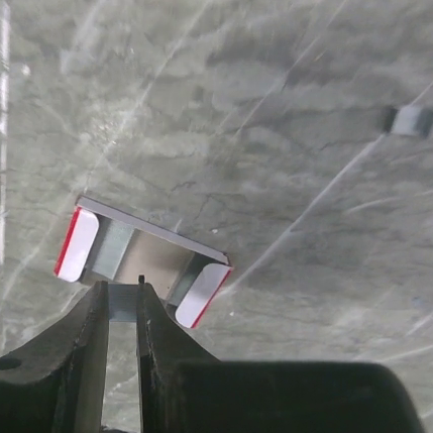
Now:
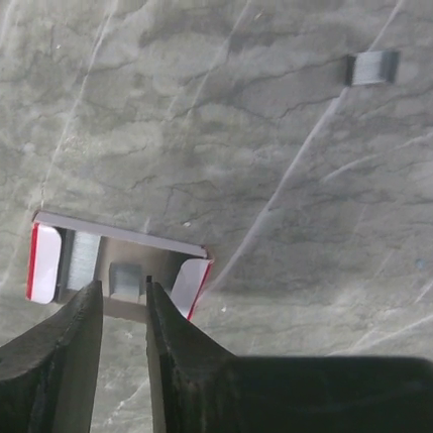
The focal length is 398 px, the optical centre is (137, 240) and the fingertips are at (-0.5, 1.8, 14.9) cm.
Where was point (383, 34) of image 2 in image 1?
[426, 93]
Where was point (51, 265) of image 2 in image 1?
[84, 248]
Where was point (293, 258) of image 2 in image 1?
[304, 278]
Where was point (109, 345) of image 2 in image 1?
[119, 330]
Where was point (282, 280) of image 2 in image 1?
[290, 295]
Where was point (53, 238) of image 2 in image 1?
[92, 223]
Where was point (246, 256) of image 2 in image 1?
[262, 269]
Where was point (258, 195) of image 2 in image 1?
[285, 215]
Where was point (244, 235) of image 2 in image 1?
[265, 250]
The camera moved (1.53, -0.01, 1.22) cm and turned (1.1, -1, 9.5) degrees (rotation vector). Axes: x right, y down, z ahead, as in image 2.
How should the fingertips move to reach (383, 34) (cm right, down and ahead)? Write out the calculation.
Match in image 1: (426, 93)
Lens distortion: small
Without the rotation = (426, 93) rotated by (-1.1, 1, -9.5) degrees = (406, 54)
Disparity in x = 406 - 383 = 23 px
Pixels from centre = 406 - 137 = 269 px
Depth = (focal length · move right - pixels from centre · move ahead) / disparity = (398 · 1.53 - 269 · 1.22) / 23 = (608.94 - 328.18) / 23 = 280.76 / 23 = 12.2 cm
Right of the camera ≈ 7.7 cm
Down from the camera ≈ -6.4 cm
Offset = (right, down, depth) - fingertips = (7.7, -6.4, 12.2) - (-0.5, 1.8, 14.9) = (8.2, -8.2, -2.7) cm
Would the fingertips close on that exact spot? no
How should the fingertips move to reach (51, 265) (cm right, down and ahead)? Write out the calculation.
Match in image 1: (84, 248)
Lens distortion: small
Without the rotation = (84, 248) rotated by (-1.1, 1, -9.5) degrees = (94, 264)
Disparity in x = 94 - 51 = 43 px
Pixels from centre = 94 - 137 = -43 px
Depth = (focal length · move right - pixels from centre · move ahead) / disparity = (398 · 1.53 - (-43) · 1.22) / 43 = (608.94 - (-52.46)) / 43 = 661.4 / 43 = 15.4 cm
Right of the camera = (x - centre x) · depth / focal length = (51 - 137) · 15.4 / 398 = -3.3 cm
Down from the camera = (y - centre y) · depth / focal length = (265 - 240) · 15.4 / 398 = 1.0 cm
Offset = (right, down, depth) - fingertips = (-3.3, 1.0, 15.4) - (-0.5, 1.8, 14.9) = (-2.8, -0.8, 0.5) cm
Would the fingertips close on that exact spot? maybe
